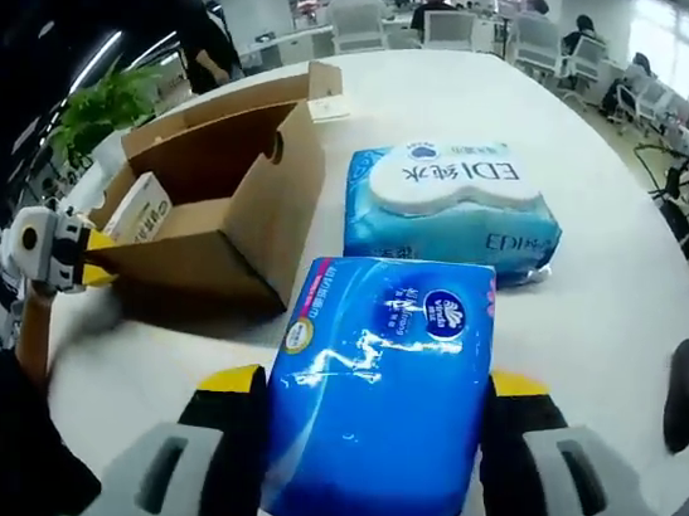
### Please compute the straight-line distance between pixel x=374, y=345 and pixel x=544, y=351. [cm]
12.5 cm

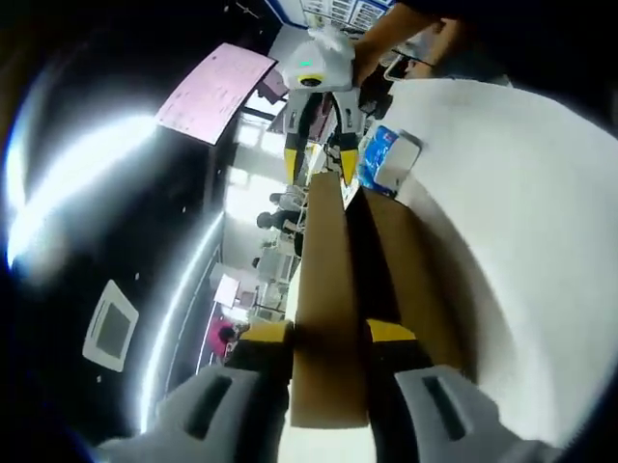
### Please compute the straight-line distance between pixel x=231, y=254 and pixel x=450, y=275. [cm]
545.2 cm

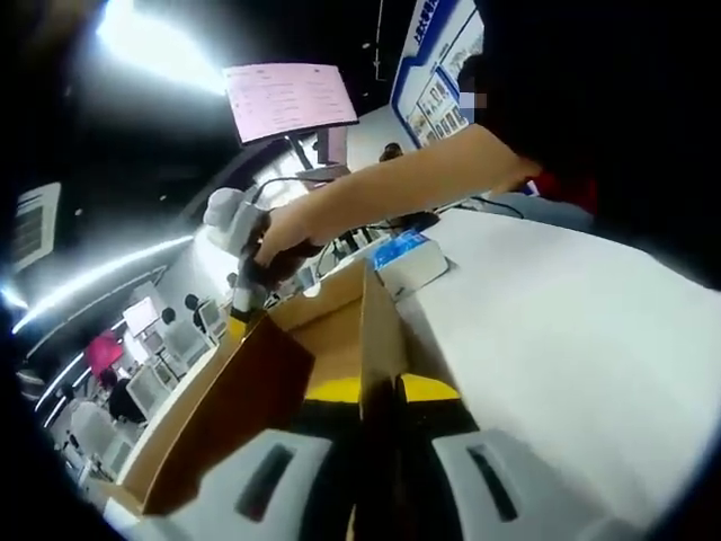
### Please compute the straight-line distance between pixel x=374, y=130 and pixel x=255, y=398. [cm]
406.2 cm

